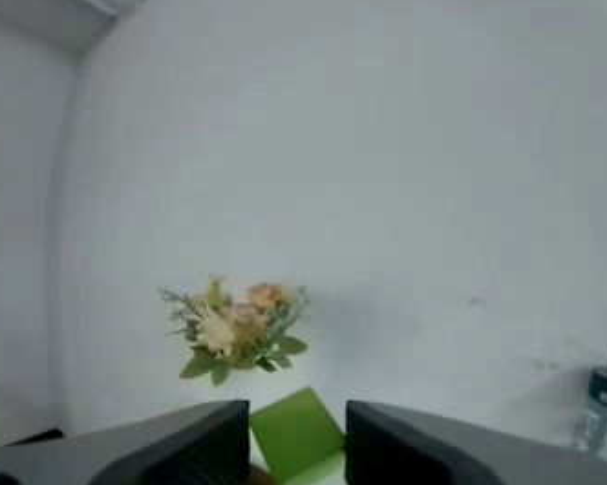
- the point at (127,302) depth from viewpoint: 66.9 cm
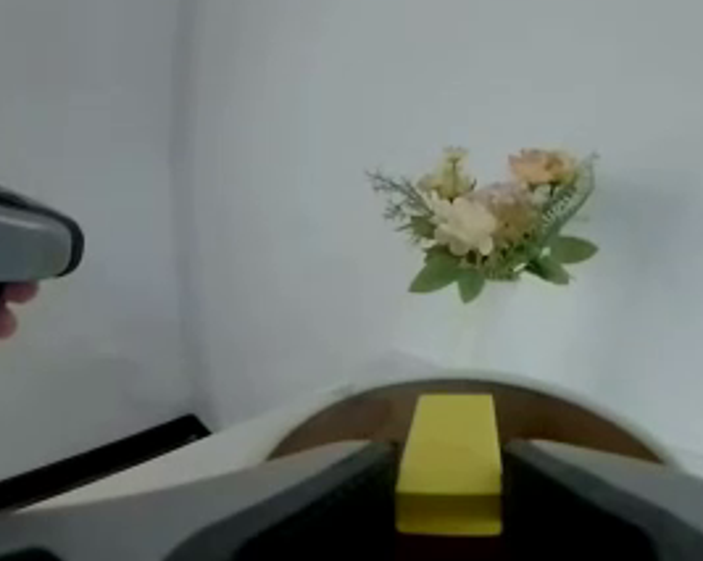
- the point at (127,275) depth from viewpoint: 130.1 cm
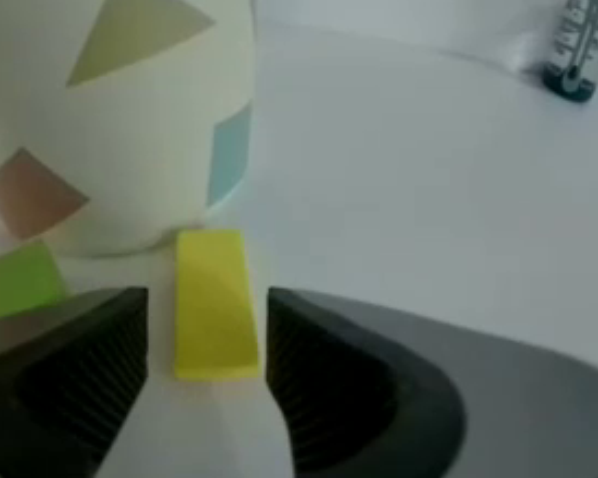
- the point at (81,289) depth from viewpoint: 13.4 cm
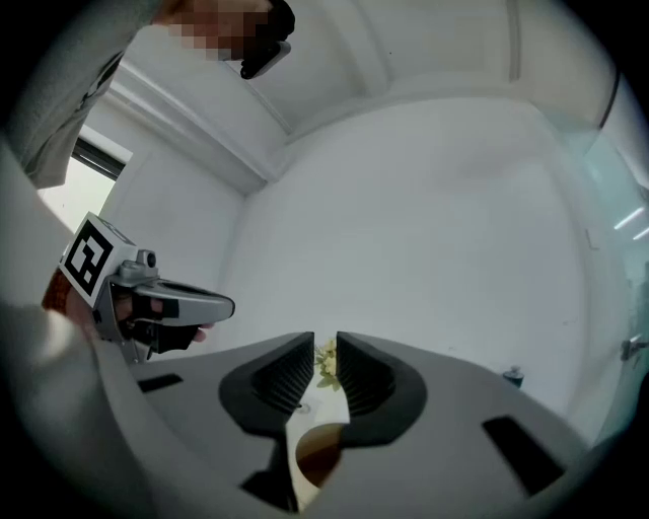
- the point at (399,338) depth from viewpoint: 44.1 cm
